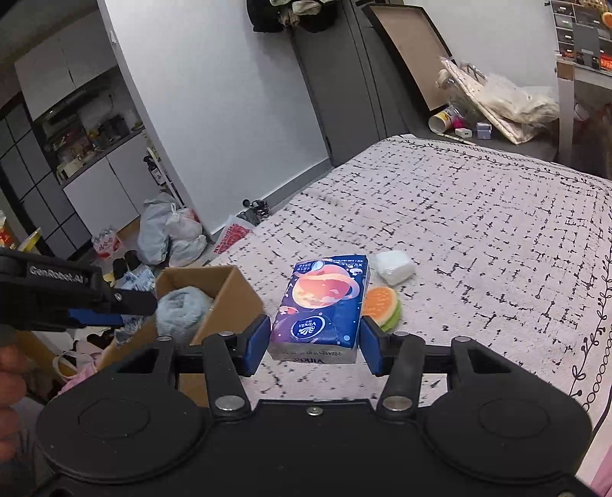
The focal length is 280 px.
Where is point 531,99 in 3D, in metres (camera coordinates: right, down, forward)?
(0.627, -0.440, 0.560)

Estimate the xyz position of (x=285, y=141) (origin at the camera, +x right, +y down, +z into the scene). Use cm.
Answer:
(-17.6, -64.0, 158.8)

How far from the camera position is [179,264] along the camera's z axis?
4.733 ft

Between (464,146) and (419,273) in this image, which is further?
(464,146)

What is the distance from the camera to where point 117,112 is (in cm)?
201.1

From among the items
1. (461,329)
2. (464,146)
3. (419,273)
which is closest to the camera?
(461,329)

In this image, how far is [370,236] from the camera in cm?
44.3

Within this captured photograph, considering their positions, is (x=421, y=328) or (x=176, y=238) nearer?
(x=421, y=328)

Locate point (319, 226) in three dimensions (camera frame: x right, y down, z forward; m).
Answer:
(0.009, -0.044, 0.519)

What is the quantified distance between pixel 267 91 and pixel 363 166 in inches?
42.73

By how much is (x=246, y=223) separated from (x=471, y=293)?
1.188 m

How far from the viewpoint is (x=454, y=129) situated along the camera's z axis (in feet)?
2.526

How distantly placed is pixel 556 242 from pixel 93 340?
1.589m

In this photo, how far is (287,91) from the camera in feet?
4.830

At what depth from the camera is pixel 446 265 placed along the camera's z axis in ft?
1.136

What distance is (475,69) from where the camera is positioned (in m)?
0.656

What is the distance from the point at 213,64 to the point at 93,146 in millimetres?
1716

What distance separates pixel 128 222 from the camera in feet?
7.134

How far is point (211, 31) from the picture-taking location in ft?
3.454

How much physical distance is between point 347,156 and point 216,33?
107.7 centimetres

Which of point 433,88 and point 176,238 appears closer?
point 433,88

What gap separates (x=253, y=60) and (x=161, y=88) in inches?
20.52

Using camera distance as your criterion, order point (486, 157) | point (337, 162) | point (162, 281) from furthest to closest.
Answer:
1. point (337, 162)
2. point (486, 157)
3. point (162, 281)
